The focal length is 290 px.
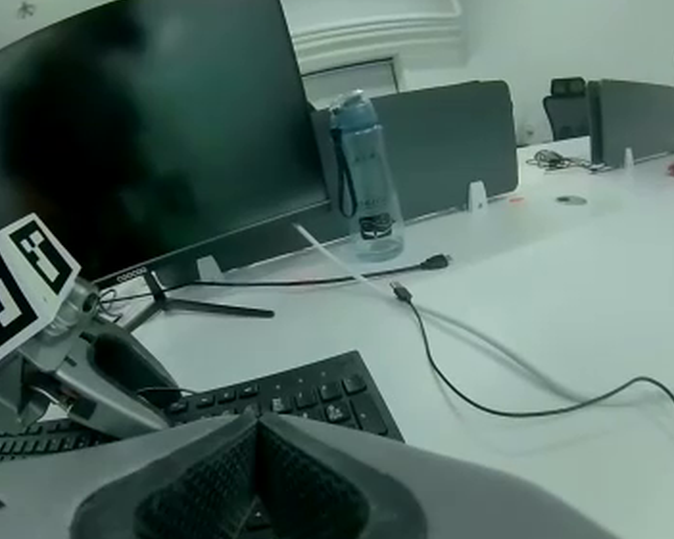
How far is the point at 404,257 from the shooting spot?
475 mm

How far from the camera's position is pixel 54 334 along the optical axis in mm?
131

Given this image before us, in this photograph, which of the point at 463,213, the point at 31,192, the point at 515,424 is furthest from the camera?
the point at 463,213

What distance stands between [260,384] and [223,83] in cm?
35.8

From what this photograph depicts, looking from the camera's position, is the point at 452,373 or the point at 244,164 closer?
the point at 452,373

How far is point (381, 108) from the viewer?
0.494 meters

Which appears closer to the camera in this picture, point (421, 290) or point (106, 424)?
point (106, 424)

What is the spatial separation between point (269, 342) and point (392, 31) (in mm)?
3813

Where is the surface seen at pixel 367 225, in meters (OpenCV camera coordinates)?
(0.048, -0.067, 0.449)

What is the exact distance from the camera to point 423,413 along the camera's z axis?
213 mm

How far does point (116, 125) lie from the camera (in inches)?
10.45

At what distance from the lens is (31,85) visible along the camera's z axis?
189 millimetres

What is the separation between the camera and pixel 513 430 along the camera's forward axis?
0.604ft

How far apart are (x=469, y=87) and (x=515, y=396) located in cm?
56.3

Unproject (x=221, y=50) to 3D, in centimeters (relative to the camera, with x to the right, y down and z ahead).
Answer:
(-13.2, -28.4, 29.9)

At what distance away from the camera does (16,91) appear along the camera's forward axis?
18.0cm

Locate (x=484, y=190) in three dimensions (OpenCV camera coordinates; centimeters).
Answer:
(32.2, -16.6, 61.2)

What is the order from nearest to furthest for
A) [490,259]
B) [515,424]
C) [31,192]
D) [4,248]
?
[4,248]
[515,424]
[31,192]
[490,259]

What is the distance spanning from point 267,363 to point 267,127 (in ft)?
0.998

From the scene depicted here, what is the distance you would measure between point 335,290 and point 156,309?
1.001ft

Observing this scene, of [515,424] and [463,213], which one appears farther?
[463,213]

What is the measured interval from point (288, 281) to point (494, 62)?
3.921 meters

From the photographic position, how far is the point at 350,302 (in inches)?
15.00
